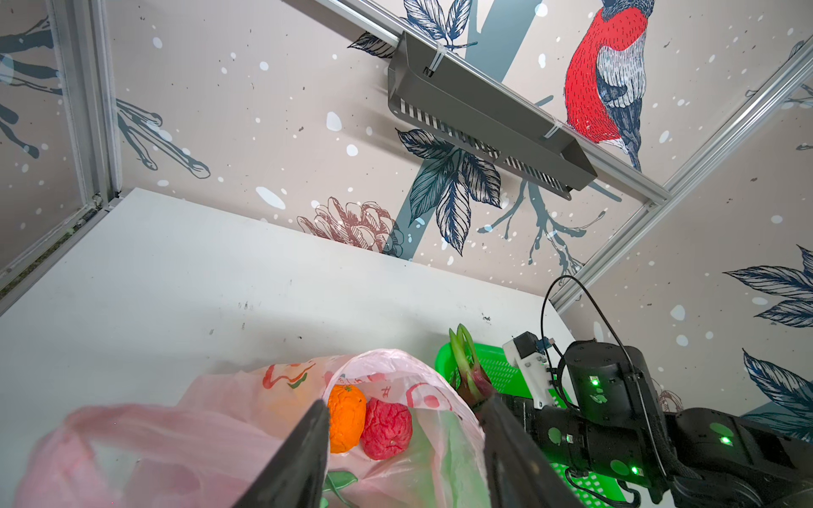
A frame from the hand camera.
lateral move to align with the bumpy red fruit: left by 0.8 inches
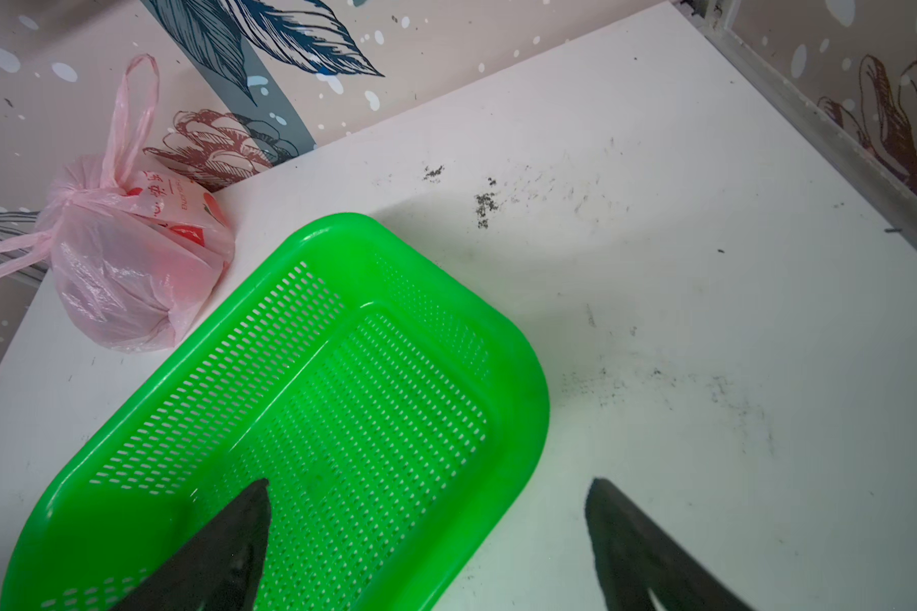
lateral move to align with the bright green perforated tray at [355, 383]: left by 2.9 inches
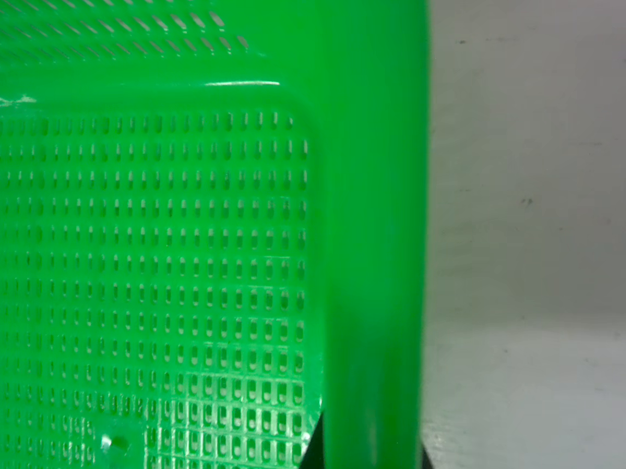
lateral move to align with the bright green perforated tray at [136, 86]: left by 3.8 inches
